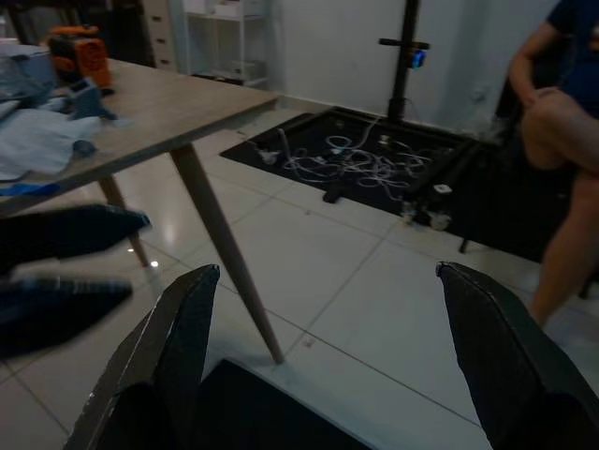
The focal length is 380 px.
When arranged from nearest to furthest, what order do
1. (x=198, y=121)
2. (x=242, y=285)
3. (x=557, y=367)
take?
(x=557, y=367) → (x=198, y=121) → (x=242, y=285)

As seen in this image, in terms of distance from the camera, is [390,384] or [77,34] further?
[390,384]

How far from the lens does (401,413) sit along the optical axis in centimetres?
88.7

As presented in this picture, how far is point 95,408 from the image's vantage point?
63 mm

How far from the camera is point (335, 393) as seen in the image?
934 mm

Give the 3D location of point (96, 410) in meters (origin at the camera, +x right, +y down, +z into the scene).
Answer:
(-0.033, 0.032, 0.062)

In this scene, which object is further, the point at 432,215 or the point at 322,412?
the point at 432,215

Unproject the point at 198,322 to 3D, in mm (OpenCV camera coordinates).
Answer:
(-23, 24, 88)

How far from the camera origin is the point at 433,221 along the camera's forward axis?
1475 millimetres

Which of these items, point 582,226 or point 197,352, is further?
point 582,226

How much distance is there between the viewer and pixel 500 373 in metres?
0.075

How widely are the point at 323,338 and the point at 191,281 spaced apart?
41.09 inches

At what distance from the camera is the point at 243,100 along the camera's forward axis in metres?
0.664

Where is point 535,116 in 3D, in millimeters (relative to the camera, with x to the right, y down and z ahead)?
(563, -240, 909)

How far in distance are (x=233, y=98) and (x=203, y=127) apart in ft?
0.415

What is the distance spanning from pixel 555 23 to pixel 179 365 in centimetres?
149.8

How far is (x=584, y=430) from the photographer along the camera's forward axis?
0.264 ft

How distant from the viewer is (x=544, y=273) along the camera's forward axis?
3.162 feet

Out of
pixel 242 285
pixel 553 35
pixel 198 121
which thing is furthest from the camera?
pixel 553 35

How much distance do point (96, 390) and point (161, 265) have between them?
4.505 feet

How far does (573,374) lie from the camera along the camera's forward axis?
2.61 inches

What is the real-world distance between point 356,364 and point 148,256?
84.2cm

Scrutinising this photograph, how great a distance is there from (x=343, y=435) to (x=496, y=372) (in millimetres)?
895
